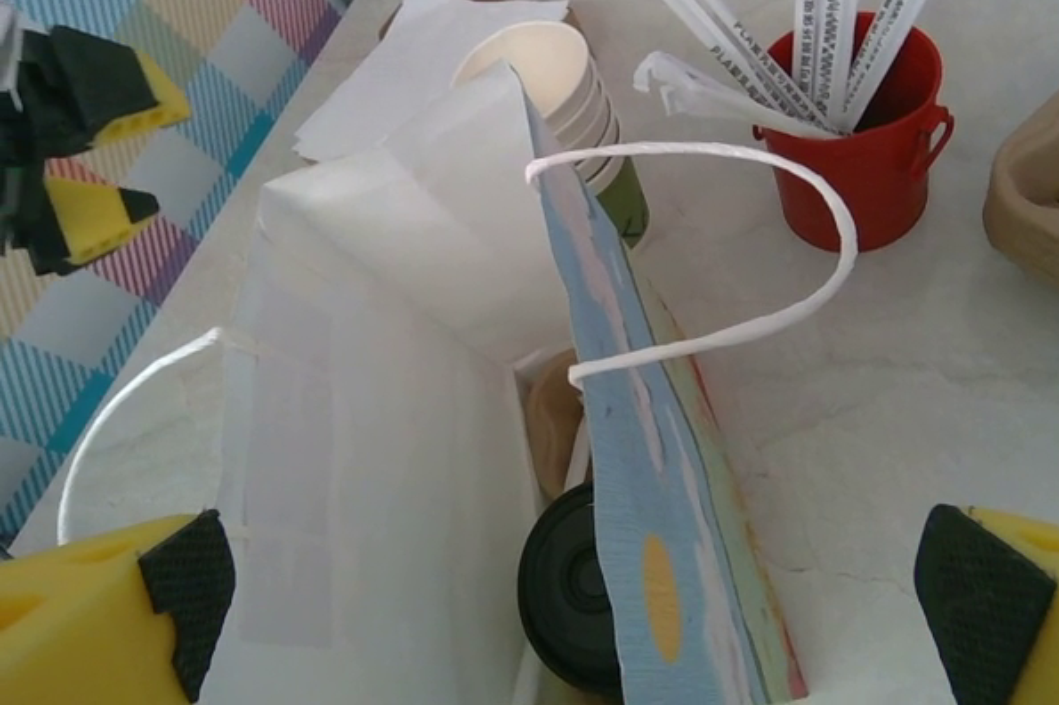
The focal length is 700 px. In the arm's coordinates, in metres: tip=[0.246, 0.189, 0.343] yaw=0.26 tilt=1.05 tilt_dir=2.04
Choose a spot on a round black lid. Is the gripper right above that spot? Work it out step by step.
Round black lid: at (563, 600)
Going straight down, the gripper lands at: (804, 670)
Offset right in the image ≈ -0.084 m
Offset up in the image ≈ 0.023 m
Image right, in the arm's axes = (cos(yaw), sin(yaw)) = (cos(0.26), sin(0.26)) = (0.966, 0.257)
Image up, in the arm's axes = (-sin(yaw), cos(yaw)) = (-0.257, 0.966)
Move = offset right × image right + offset up × image up = -0.084 × (0.966, 0.257) + 0.023 × (-0.257, 0.966) = (-0.087, 0.001) m
New position = tip + move = (0.246, 0.189) + (-0.087, 0.001) = (0.159, 0.190) m
Distance to move = √((-0.087)² + 0.001²) = 0.087 m
Lined up (within 0.02 m)? 0.087 ≥ 0.02, so no
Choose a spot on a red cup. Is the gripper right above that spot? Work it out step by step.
Red cup: at (876, 166)
Going straight down, the gripper lands at: (804, 670)
Offset right in the image ≈ 0.089 m
Offset up in the image ≈ 0.233 m
Image right, in the arm's axes = (cos(yaw), sin(yaw)) = (cos(0.26), sin(0.26)) = (0.966, 0.257)
Image up, in the arm's axes = (-sin(yaw), cos(yaw)) = (-0.257, 0.966)
Move = offset right × image right + offset up × image up = 0.089 × (0.966, 0.257) + 0.233 × (-0.257, 0.966) = (0.026, 0.248) m
New position = tip + move = (0.246, 0.189) + (0.026, 0.248) = (0.272, 0.437) m
Distance to move = √(0.026² + 0.248²) = 0.249 m
Lined up (within 0.02 m)? 0.249 ≥ 0.02, so no
